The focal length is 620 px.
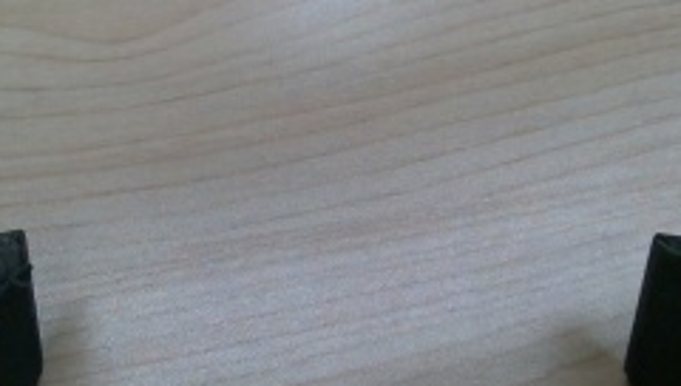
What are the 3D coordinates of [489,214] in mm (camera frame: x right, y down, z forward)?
(26, 4, 111)

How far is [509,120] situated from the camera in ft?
0.399

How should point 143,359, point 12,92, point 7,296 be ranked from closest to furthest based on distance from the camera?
point 7,296 < point 143,359 < point 12,92

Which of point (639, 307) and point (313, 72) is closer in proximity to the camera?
point (639, 307)

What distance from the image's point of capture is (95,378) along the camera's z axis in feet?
0.296

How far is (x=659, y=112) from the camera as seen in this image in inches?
4.95

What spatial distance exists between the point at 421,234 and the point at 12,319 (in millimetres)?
66

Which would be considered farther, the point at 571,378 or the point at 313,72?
the point at 313,72

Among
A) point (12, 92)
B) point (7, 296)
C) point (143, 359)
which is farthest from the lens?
point (12, 92)

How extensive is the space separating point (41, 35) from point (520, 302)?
0.105 metres

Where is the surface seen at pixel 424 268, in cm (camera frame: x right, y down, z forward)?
(1.4, 1.3, 10.5)

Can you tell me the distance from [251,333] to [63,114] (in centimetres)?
5.6

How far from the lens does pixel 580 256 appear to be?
109mm

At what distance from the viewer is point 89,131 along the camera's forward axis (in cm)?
11.2

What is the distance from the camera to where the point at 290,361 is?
9.5cm

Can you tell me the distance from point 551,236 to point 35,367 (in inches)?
3.42

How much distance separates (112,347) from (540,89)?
0.303 ft

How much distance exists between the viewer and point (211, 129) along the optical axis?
4.52 inches

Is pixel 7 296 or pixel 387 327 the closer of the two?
pixel 7 296

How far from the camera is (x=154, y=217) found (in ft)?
0.344

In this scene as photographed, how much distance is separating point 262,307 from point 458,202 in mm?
39

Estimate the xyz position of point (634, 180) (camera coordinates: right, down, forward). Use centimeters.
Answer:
(5.2, -0.2, 11.7)

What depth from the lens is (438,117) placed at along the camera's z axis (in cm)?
12.1
